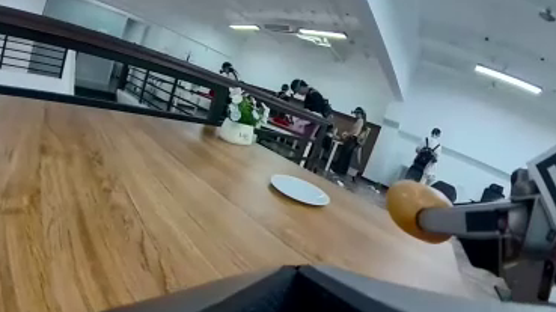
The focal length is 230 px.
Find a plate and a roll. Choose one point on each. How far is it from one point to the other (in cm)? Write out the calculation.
Plate: pixel (300, 190), depth ≈ 55.5 cm
Roll: pixel (413, 208), depth ≈ 22.7 cm
Gap across the image ≈ 11.3 cm
Depth gap = 55.5 − 22.7 = 32.8 cm
Total distance = √(gap across the image² + depth gap²) = √(11.3² + 32.8²) = 34.7 cm
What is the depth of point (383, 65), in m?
3.213
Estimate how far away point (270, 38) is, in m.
5.926
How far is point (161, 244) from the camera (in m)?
0.219
